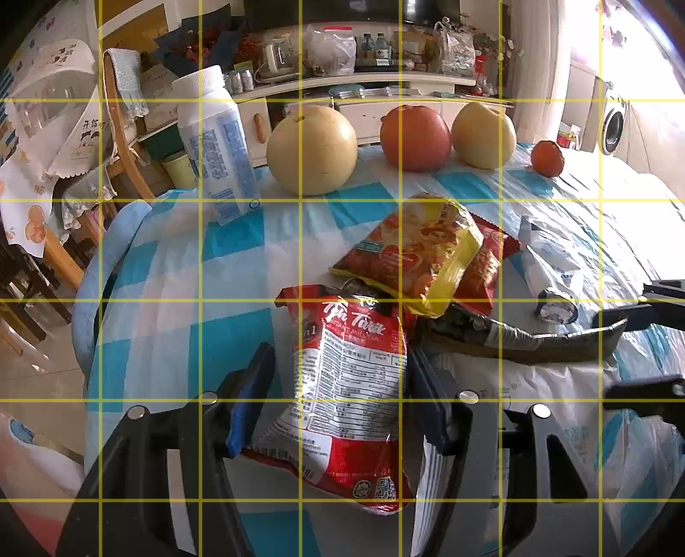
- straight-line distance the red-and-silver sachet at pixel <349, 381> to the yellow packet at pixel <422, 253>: 7 cm
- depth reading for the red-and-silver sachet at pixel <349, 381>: 9 cm
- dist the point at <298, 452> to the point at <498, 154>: 31 cm
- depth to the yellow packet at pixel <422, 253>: 12 cm
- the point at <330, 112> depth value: 19 cm
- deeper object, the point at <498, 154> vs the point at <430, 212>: the point at <498, 154>
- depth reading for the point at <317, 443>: 7 cm
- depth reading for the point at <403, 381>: 10 cm
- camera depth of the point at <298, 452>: 7 cm
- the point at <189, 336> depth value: 14 cm
